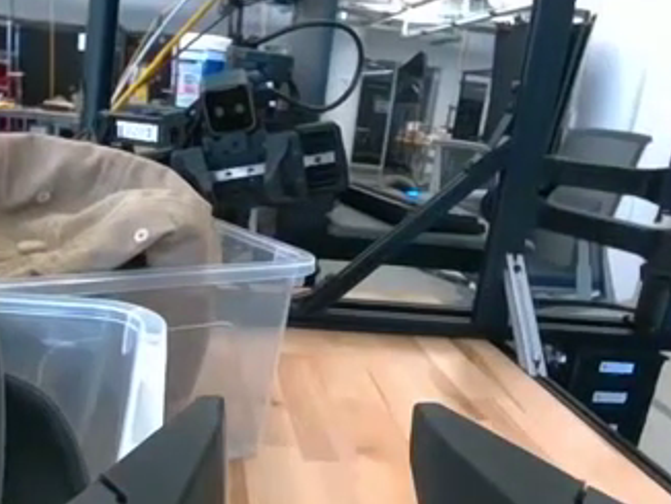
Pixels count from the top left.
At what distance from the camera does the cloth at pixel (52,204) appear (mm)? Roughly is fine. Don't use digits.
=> Four hundred thirty-four millimetres.
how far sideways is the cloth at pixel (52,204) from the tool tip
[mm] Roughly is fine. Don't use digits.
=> One hundred fifty-one millimetres to the left.
